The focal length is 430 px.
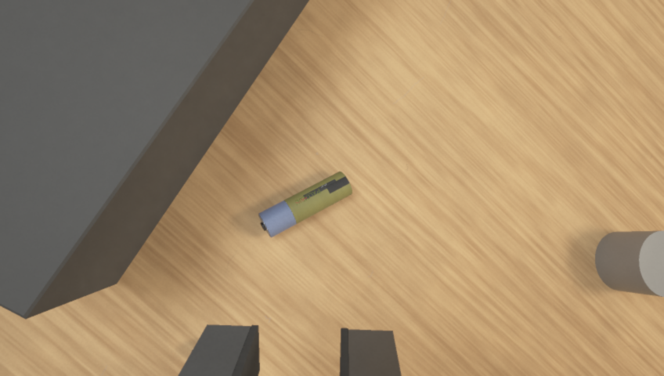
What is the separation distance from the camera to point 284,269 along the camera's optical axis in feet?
0.747

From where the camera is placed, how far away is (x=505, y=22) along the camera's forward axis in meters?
0.278

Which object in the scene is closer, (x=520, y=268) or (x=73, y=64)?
(x=73, y=64)

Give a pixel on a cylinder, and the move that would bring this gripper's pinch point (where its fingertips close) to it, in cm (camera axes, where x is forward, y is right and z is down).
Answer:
(632, 262), offset (13.6, 18.2, 0.1)

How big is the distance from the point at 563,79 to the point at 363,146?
14.8 centimetres

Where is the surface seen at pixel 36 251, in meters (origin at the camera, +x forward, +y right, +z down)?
(0.119, -0.082, 0.018)

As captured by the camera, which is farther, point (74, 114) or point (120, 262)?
point (120, 262)

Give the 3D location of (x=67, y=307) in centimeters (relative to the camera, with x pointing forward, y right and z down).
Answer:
(20.3, -12.6, 5.7)

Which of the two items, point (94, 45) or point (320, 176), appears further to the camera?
point (320, 176)

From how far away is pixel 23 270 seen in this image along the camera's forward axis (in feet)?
0.385

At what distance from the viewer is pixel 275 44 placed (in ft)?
0.747

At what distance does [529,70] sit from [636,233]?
0.391 feet

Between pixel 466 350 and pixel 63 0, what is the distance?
9.76 inches

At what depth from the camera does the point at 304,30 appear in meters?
0.246

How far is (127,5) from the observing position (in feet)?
0.433

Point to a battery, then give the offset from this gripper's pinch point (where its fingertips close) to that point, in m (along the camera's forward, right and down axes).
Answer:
(304, 204), offset (0.109, -0.006, -0.033)

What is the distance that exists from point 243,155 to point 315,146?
0.130ft

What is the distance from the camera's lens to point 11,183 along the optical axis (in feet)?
0.391

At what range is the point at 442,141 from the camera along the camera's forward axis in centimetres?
25.7
